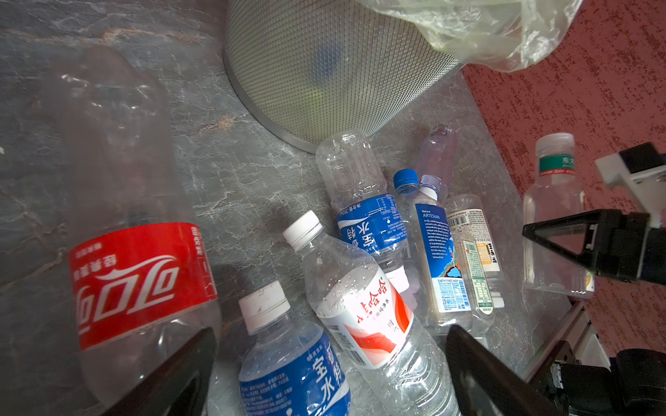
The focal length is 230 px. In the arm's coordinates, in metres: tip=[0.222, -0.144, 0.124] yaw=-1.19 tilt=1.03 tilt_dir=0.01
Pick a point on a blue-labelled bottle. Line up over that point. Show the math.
Blue-labelled bottle: at (288, 374)
Going straight down, the gripper lands at: (270, 339)
Offset right in the picture ~ 0.008 m
Offset up in the picture ~ -0.017 m
Picture right, in the arm's axes = (cos(yaw), sin(yaw)) = (cos(-1.19), sin(-1.19)) = (0.372, -0.928)
Picture up, in the arm's axes = (-sin(yaw), cos(yaw)) = (0.928, 0.372)
Move = offset right * picture right + offset up * picture up = 0.008 * (0.372, -0.928) + (-0.017) * (0.928, 0.372) = (-0.013, -0.014) m
New position = tip + move = (0.222, -0.144) + (-0.013, -0.014) = (0.209, -0.158) m
Distance to move = sqrt((-0.013)**2 + (-0.014)**2) = 0.019 m
Lined up before the move (within 0.02 m)? 0.019 < 0.02, so yes
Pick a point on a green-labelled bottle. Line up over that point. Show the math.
Green-labelled bottle: at (552, 201)
Going straight down, the gripper lands at: (270, 339)
Offset right in the picture ~ 0.341 m
Offset up in the picture ~ 0.145 m
Picture right, in the arm's axes = (cos(yaw), sin(yaw)) = (cos(-1.19), sin(-1.19)) = (0.372, -0.928)
Picture up, in the arm's axes = (-sin(yaw), cos(yaw)) = (0.928, 0.372)
Move = offset right * picture right + offset up * picture up = 0.341 * (0.372, -0.928) + 0.145 * (0.928, 0.372) = (0.261, -0.263) m
New position = tip + move = (0.222, -0.144) + (0.261, -0.263) = (0.483, -0.407) m
Distance to move = sqrt(0.261**2 + (-0.263)**2) = 0.371 m
Lined up before the move (within 0.02 m)? 0.371 >= 0.02, so no
